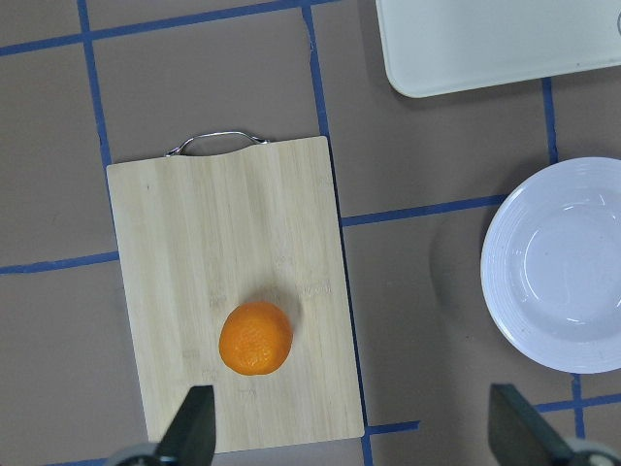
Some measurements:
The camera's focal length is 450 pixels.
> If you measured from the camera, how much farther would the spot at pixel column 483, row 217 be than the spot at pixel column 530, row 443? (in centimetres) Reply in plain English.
37.2 cm, approximately.
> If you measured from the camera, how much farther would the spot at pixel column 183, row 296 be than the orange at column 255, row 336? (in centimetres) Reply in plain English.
6.8 cm, approximately.
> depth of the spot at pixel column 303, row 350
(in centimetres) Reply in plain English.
It's about 49.0 cm away.
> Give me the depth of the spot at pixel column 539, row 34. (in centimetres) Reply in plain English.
I'd say 47.3 cm.
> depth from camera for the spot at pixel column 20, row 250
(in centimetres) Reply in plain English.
Somewhere near 50.2 cm.
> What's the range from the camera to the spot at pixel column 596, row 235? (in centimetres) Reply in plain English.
Roughly 48.2 cm from the viewpoint.
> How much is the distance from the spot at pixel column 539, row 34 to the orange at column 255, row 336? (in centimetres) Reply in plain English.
Best guess: 42.6 cm.
